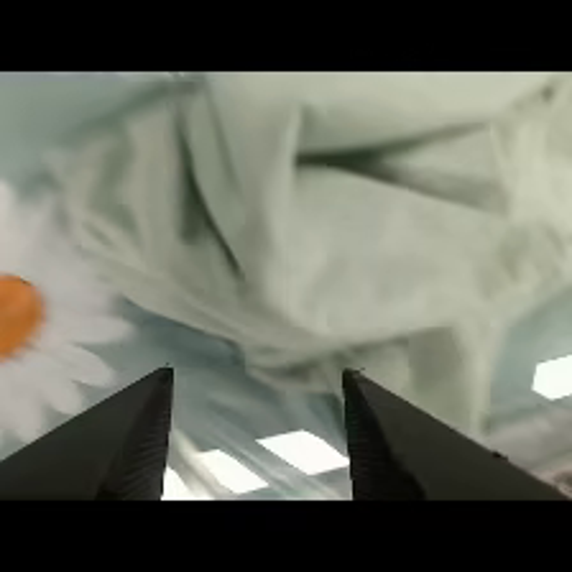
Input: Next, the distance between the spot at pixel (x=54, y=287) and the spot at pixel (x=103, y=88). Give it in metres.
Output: 0.091 metres
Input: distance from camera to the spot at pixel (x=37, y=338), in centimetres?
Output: Its depth is about 26.6 centimetres.
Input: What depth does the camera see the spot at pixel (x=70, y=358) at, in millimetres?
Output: 276 millimetres from the camera.
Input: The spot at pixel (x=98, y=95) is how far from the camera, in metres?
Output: Close to 0.272 metres.
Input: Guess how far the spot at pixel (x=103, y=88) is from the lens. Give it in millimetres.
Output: I'd estimate 272 millimetres.
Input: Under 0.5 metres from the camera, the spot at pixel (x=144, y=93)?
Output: yes
